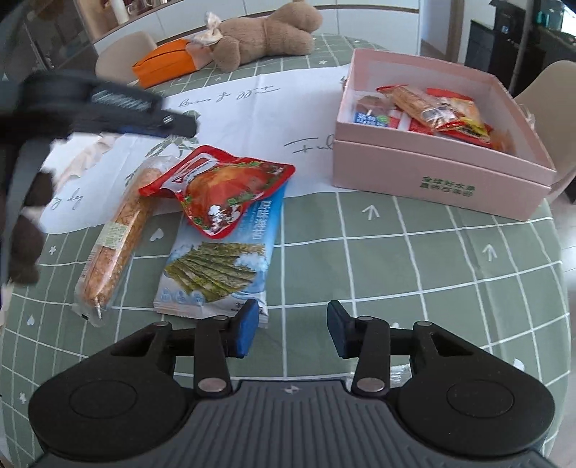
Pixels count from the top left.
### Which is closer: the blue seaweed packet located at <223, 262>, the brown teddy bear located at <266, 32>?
The blue seaweed packet is nearer the lens.

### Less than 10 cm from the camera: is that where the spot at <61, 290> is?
No.

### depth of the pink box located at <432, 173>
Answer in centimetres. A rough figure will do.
18 cm or so.

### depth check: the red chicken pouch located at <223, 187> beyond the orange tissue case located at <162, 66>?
No.

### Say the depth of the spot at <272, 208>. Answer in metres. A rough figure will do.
Roughly 0.21 m.

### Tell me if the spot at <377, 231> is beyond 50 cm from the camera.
No.

